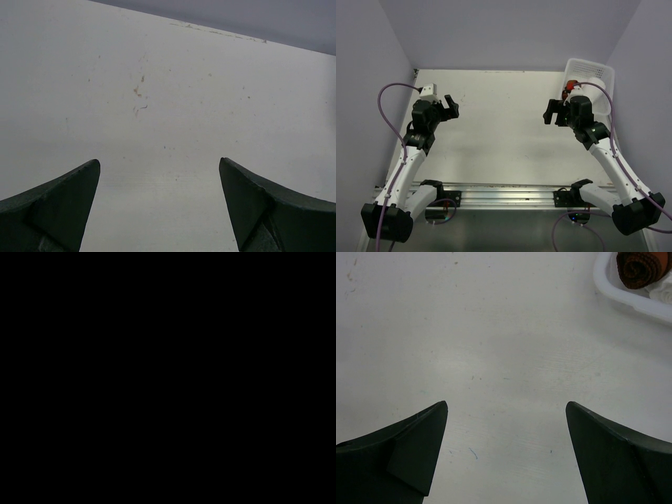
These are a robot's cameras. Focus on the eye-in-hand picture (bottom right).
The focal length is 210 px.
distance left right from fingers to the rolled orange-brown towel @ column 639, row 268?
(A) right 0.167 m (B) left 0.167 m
A
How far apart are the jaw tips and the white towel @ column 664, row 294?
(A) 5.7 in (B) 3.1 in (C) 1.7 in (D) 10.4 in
D
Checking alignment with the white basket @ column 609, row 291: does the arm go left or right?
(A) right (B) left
A
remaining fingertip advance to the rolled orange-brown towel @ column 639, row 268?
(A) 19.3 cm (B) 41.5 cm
A
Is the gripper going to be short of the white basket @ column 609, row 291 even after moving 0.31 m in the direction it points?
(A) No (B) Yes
A
